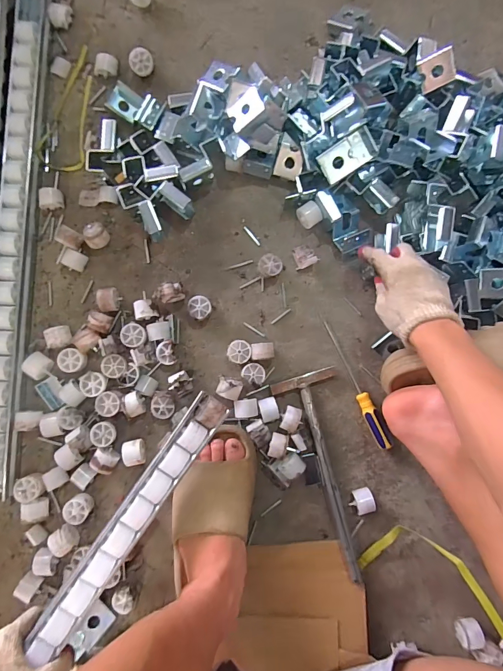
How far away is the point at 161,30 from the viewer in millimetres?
600

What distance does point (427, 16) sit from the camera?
0.625 metres

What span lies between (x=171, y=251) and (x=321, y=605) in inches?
22.22

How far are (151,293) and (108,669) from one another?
433mm

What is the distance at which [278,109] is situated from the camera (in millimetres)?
507

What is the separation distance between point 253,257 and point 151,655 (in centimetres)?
47.8

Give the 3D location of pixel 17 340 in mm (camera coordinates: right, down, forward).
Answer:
(-340, 7, 533)

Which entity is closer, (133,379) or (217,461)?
(217,461)

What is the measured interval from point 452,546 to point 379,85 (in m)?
0.697

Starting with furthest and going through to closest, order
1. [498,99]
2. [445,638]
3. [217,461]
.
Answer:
[498,99] > [445,638] > [217,461]

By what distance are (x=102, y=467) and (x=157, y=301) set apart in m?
0.250

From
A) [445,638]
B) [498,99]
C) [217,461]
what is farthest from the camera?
[498,99]

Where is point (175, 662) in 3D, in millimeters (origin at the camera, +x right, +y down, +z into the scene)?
(-61, 259, 291)

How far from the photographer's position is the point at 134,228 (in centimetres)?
57.7

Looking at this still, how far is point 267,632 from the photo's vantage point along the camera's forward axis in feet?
1.711

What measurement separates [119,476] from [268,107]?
0.563m

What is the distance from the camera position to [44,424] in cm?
52.7

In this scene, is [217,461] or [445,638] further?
[445,638]

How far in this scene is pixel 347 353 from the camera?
0.571 m

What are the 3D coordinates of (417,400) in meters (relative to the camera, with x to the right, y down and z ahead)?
(0.216, 0.085, 0.477)

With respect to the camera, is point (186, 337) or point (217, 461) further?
point (186, 337)

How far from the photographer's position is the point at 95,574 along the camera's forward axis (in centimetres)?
42.3

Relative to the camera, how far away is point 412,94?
56.9cm
